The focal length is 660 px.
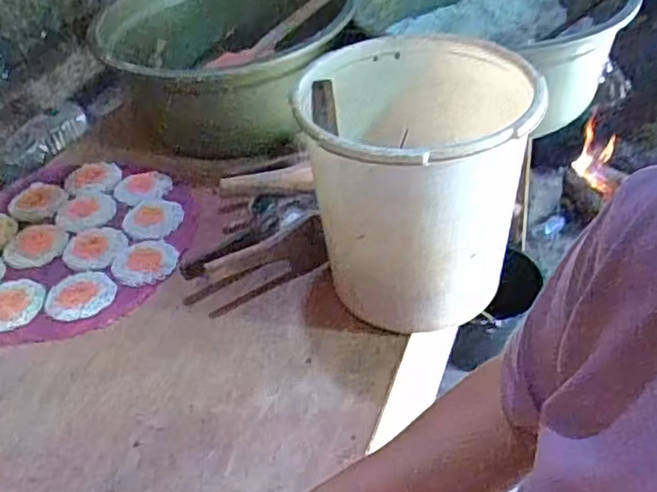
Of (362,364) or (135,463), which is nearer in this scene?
(135,463)

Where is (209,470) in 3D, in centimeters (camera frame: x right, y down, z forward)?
(-11.1, 20.9, 62.0)

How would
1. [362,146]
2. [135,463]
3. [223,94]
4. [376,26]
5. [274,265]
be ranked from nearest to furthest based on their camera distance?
[362,146]
[135,463]
[274,265]
[223,94]
[376,26]

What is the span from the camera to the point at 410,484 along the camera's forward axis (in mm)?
439

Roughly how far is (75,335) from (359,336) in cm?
32.3

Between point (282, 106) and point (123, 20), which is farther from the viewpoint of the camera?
point (123, 20)

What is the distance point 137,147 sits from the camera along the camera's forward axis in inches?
41.45

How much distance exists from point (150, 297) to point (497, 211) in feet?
1.372

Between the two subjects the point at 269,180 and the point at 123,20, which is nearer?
the point at 269,180

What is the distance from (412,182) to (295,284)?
281 mm

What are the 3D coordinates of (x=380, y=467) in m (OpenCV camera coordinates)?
(0.035, 0.151, 0.453)

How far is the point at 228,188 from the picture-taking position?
34.36 inches

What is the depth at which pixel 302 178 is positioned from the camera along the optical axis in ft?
2.867

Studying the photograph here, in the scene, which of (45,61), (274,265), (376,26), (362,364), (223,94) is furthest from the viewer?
(45,61)

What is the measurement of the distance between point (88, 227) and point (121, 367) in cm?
26.5

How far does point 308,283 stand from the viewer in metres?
0.806

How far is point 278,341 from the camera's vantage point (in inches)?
29.22

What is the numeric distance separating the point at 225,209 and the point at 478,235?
1.306 feet

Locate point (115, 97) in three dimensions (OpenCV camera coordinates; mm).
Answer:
(-423, -295, 1321)

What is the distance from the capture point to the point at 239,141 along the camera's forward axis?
3.435 feet

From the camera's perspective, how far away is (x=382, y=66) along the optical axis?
0.732 metres

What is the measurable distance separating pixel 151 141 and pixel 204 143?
0.286ft

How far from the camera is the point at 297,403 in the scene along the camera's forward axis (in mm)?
674
